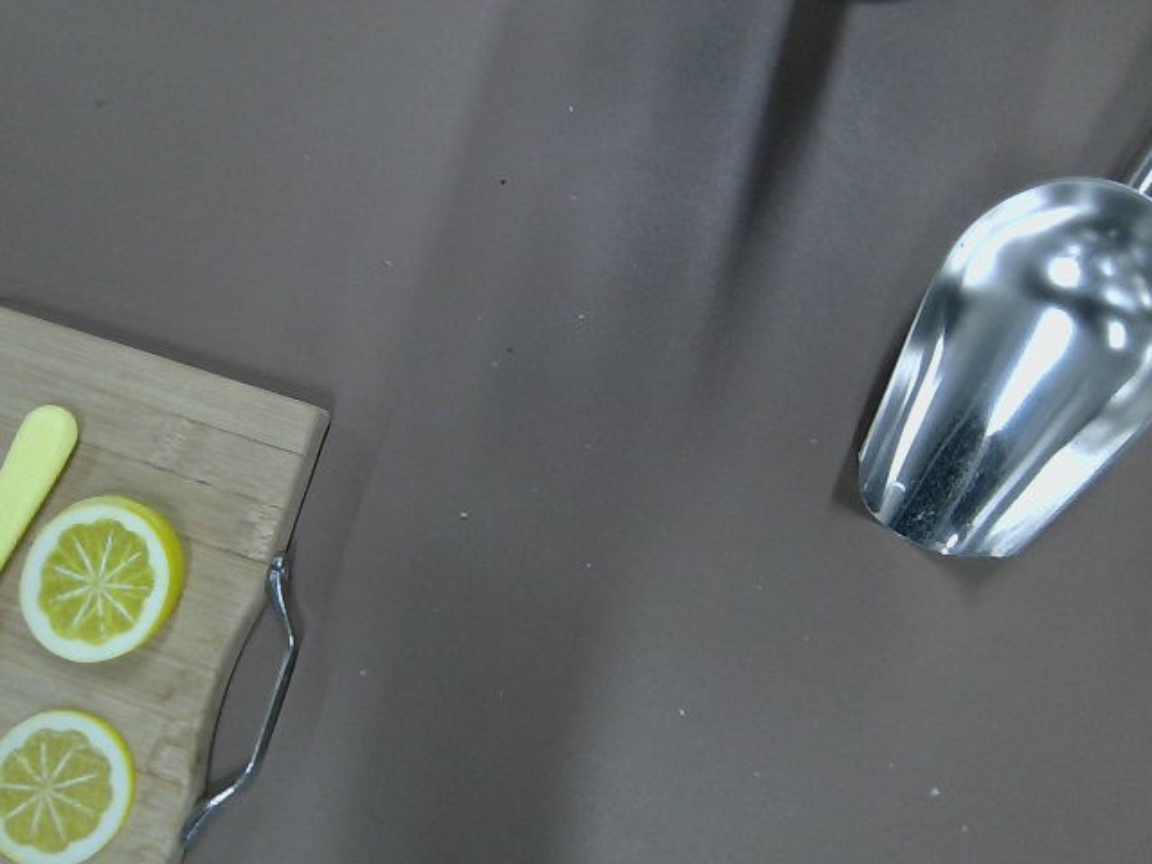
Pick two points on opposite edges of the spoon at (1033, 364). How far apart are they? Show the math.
Actual span ≈ 15.4 cm
Opposite edges: (956, 552), (1111, 180)
Span in pixels = √((1111 - 956)² + (552 - 180)²) = 403 px
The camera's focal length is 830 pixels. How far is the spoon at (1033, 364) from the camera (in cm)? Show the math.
Depth = focal length × actual span / span in pixels = 830 × 15.4 / 403 = 31.7 cm
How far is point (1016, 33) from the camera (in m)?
0.36
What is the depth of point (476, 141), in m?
0.36
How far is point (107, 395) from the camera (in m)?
0.34
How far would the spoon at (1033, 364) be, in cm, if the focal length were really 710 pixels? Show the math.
Depth = focal length × actual span / span in pixels = 710 × 15.4 / 403 = 27.1 cm
